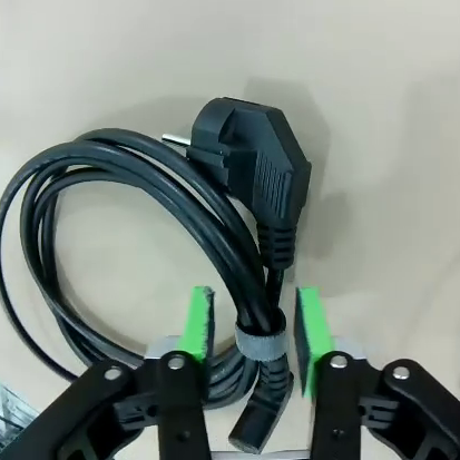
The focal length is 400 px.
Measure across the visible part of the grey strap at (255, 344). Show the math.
Real size ≈ 2.0 cm
Opposite edges: (236, 343), (286, 348)
Apparent size = √((286 - 236)² + (348 - 343)²) = 50 px
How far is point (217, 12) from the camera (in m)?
0.150
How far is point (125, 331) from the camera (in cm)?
20.9
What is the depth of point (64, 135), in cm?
18.6
